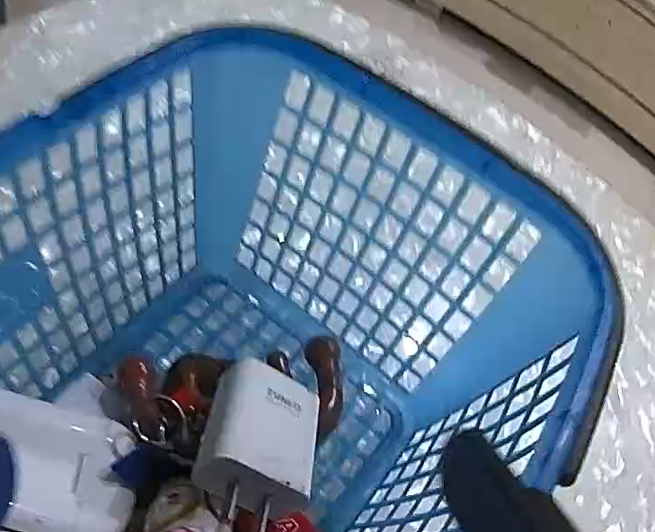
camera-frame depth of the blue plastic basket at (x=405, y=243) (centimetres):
22.2
